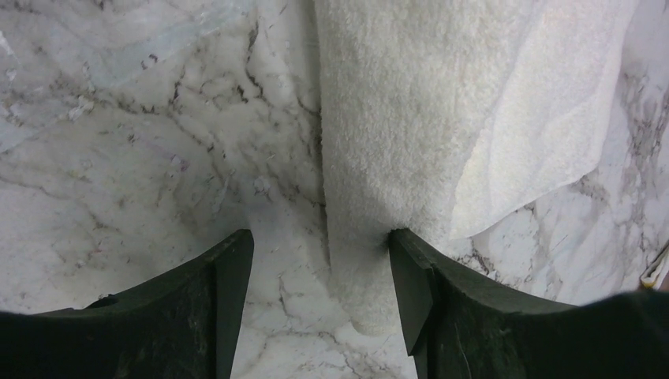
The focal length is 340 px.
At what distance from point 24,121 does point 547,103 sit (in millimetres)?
224

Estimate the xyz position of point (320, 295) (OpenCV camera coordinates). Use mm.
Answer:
(-9, 56, 184)

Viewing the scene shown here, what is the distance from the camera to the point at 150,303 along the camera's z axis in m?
0.07

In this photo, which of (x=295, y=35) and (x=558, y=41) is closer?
(x=295, y=35)

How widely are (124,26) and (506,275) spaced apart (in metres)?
0.26

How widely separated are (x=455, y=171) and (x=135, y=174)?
12.8 centimetres

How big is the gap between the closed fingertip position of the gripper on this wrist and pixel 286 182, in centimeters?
2.7

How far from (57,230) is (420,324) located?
131mm

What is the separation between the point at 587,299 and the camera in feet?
1.02

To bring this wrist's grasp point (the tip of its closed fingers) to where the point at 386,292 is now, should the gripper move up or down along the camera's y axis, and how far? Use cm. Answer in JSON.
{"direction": "down", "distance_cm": 3.3}

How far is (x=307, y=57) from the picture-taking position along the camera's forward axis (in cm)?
13.5

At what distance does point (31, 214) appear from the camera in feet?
0.39

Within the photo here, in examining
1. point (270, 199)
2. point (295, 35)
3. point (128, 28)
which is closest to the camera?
point (128, 28)

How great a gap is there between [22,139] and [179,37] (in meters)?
0.06

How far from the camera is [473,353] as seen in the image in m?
0.06

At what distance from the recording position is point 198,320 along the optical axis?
8.8 cm

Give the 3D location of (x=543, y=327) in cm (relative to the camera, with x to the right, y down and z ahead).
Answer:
(2.8, 1.8, 4.5)

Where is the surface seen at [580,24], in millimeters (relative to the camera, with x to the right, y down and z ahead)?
(119, -82, 165)

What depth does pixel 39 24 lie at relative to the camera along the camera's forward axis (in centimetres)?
10.1

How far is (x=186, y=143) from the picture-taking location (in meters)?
0.13

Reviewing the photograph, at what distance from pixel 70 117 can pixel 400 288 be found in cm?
12.8

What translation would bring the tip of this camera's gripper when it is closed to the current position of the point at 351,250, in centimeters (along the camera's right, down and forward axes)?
(1.4, 0.9, 1.3)

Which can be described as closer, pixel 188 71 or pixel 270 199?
pixel 188 71

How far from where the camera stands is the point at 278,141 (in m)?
0.14

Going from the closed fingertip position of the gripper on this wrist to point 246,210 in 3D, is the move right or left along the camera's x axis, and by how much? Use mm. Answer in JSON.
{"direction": "left", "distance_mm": 33}

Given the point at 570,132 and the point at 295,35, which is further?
the point at 570,132

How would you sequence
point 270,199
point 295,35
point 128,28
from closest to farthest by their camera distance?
point 128,28 < point 295,35 < point 270,199
